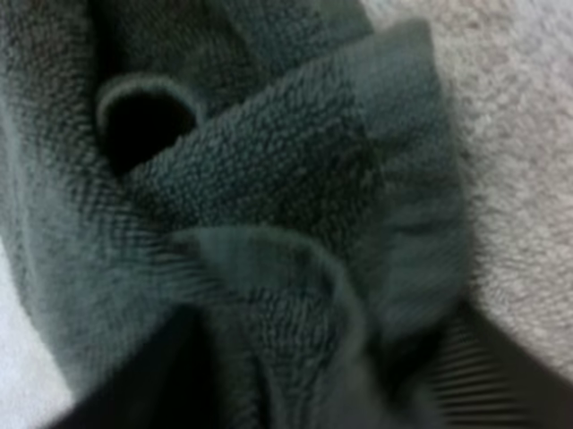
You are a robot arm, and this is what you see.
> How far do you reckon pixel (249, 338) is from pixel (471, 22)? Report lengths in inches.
3.0 in
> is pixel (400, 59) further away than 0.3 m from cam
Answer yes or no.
No
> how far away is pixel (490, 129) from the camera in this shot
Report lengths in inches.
3.9 in
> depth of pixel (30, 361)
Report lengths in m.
0.292 m
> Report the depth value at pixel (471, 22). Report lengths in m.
0.101 m
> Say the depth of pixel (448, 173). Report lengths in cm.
10.9 cm
